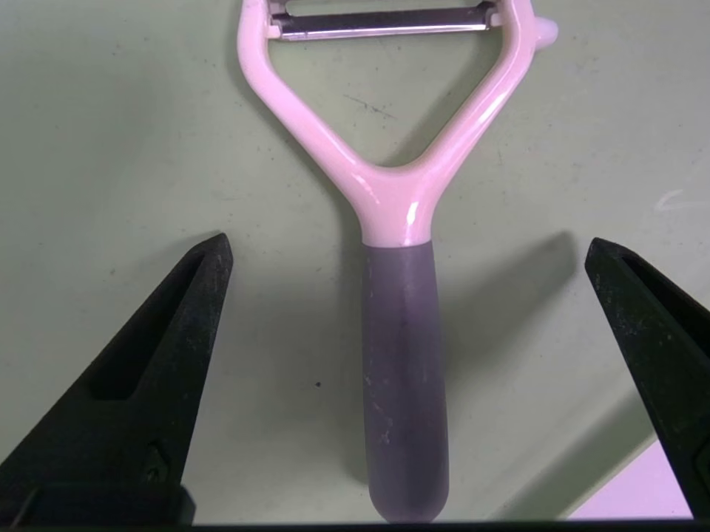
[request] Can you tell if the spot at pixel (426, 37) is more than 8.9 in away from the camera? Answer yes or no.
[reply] no
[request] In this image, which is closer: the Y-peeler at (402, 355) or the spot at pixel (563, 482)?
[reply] the Y-peeler at (402, 355)
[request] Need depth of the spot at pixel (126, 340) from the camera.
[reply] 3.4 in
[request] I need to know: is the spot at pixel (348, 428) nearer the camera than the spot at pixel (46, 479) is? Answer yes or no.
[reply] no
